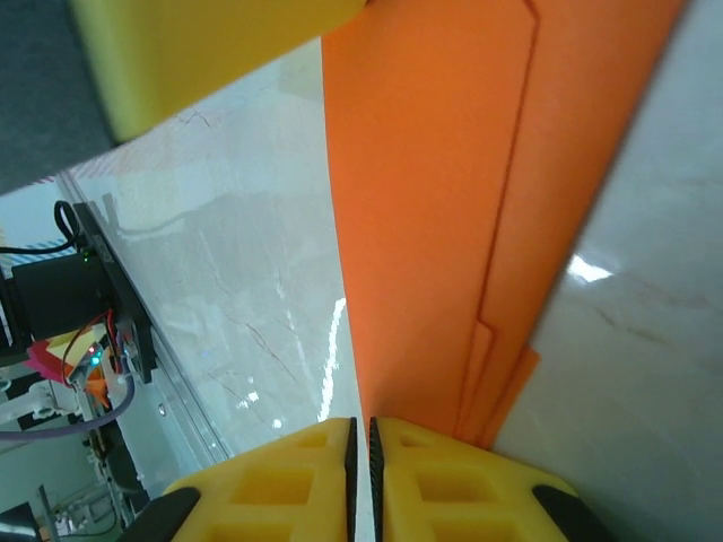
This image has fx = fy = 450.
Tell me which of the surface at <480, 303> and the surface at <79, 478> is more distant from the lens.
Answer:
the surface at <79, 478>
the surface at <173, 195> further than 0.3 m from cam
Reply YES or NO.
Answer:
NO
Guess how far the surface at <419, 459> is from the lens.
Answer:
0.070 m
